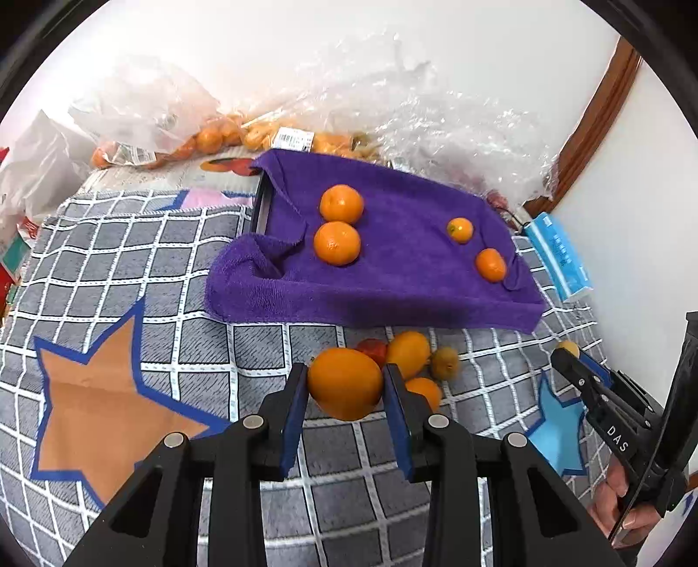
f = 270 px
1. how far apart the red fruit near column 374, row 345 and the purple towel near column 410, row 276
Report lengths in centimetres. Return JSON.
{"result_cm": 10.0}
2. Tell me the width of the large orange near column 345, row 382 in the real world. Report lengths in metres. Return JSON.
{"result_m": 0.033}
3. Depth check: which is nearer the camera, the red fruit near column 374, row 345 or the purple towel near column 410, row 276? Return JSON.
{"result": "red fruit"}
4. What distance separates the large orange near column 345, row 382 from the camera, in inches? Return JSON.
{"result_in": 4.2}
